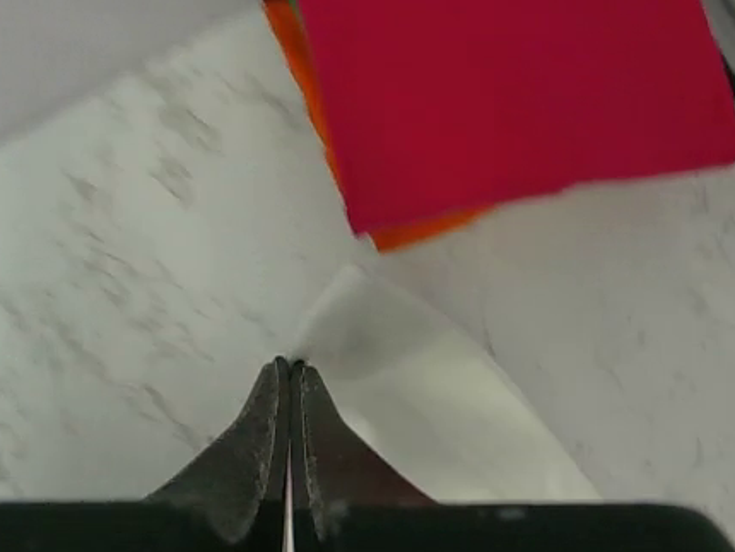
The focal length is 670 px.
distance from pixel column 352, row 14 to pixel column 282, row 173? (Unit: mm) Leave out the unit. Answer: 146
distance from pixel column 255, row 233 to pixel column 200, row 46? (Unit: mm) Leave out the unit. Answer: 173
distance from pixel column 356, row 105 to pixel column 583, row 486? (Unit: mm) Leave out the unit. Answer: 272
